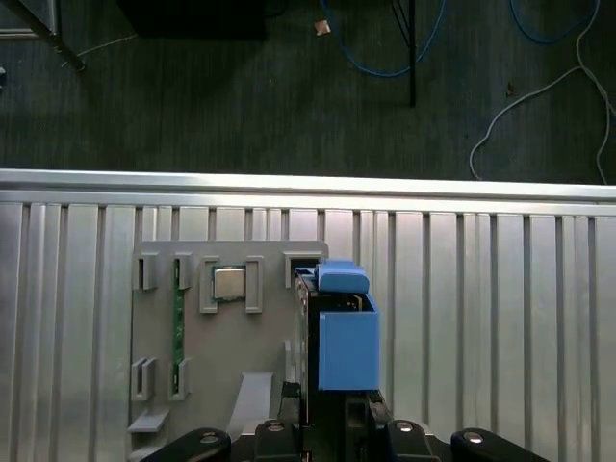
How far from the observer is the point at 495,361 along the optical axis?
0.427m

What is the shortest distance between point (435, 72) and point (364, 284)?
1.356 m

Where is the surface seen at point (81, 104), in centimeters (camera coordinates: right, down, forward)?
(-73.6, -42.5, 122.2)

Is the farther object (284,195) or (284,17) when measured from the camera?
(284,17)

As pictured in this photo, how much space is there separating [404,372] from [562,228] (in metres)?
0.248

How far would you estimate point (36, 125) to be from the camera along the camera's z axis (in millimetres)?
1212

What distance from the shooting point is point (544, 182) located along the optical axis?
1297 millimetres

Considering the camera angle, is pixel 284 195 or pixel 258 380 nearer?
pixel 258 380

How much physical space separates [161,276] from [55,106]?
45.35 inches

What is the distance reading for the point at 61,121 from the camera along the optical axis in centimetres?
121.7

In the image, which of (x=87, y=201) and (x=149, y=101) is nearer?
(x=87, y=201)

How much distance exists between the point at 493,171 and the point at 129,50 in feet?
4.191

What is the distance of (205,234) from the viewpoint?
0.411 metres

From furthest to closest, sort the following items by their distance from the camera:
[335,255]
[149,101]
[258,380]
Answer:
[149,101], [335,255], [258,380]

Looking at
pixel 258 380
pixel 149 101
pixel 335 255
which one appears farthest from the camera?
pixel 149 101

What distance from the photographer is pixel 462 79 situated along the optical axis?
4.249 ft

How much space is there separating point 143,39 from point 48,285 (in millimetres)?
1121

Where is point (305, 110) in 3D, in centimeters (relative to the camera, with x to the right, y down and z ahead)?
(-0.9, -41.2, 125.3)

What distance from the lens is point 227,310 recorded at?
403mm

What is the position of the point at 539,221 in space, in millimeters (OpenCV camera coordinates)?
(268, -16, 437)

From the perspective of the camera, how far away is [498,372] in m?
0.425

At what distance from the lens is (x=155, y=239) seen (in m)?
0.408

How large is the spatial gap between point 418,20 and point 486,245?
115.5cm
